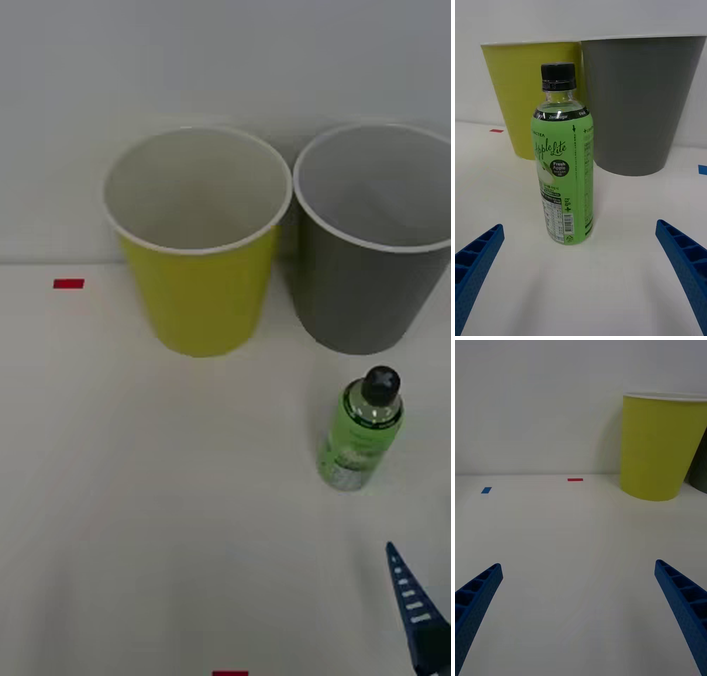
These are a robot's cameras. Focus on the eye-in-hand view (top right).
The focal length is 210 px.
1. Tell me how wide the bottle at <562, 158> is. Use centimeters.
6.0 cm
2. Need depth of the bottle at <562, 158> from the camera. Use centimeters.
19.5 cm
